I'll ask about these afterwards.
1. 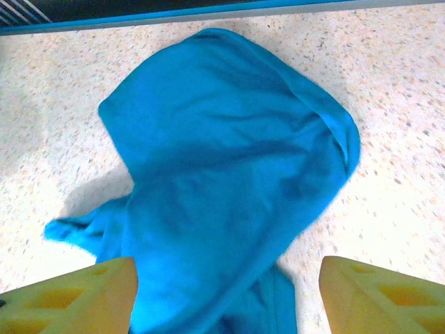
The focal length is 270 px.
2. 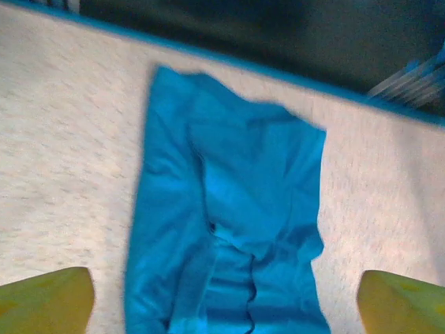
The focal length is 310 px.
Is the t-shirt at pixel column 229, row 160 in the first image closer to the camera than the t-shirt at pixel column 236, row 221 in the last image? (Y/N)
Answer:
Y.
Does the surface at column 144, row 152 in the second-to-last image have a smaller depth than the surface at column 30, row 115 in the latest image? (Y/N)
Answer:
Y.
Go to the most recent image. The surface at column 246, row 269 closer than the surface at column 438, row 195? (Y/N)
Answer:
Y.
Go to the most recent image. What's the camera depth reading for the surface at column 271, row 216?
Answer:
386 mm.
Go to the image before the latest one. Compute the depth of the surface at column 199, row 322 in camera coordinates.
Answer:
202 mm.
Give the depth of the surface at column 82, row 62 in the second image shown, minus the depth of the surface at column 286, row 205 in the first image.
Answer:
147 mm.
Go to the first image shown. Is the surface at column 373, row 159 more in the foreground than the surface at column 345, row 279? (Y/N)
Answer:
N.
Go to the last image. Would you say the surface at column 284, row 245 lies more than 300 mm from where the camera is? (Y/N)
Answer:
Y.
